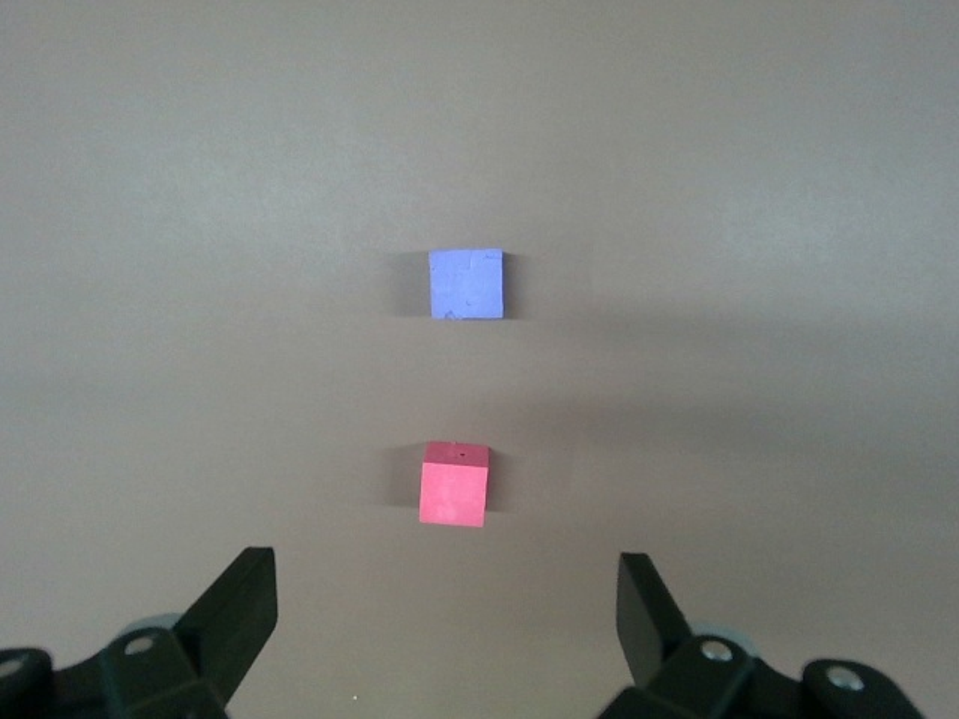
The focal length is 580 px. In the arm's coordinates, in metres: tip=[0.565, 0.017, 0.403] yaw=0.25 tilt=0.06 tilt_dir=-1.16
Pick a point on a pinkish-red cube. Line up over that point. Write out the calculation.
Pinkish-red cube: pixel (454, 468)
Where the gripper would land: (469, 368)
Error right in the picture ≈ -0.016 m
Error up in the picture ≈ -0.083 m
Picture right, in the arm's axes = (cos(yaw), sin(yaw)) = (cos(0.25), sin(0.25)) = (0.969, 0.247)
Picture up, in the arm's axes = (-sin(yaw), cos(yaw)) = (-0.247, 0.969)
Move = error right × picture right + error up × picture up = -0.016 × (0.969, 0.247) + (-0.083) × (-0.247, 0.969) = (0.005, -0.084) m
Target = tip + move = (0.565, 0.017) + (0.005, -0.084) = (0.570, -0.067) m
Distance to move = √(0.005² + (-0.084)²) = 0.084 m
Lined up to begin with (within 0.02 m)? 0.084 ≥ 0.02, so no
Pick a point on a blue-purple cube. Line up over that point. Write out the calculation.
Blue-purple cube: pixel (465, 276)
Where the gripper would land: (469, 368)
Error right in the picture ≈ -0.001 m
Error up in the picture ≈ 0.089 m
Picture right, in the arm's axes = (cos(yaw), sin(yaw)) = (cos(0.25), sin(0.25)) = (0.969, 0.247)
Picture up, in the arm's axes = (-sin(yaw), cos(yaw)) = (-0.247, 0.969)
Move = error right × picture right + error up × picture up = -0.001 × (0.969, 0.247) + 0.089 × (-0.247, 0.969) = (-0.023, 0.086) m
Target = tip + move = (0.565, 0.017) + (-0.023, 0.086) = (0.542, 0.103) m
Distance to move = √((-0.023)² + 0.086²) = 0.089 m
Lined up to begin with (within 0.02 m)? 0.089 ≥ 0.02, so no
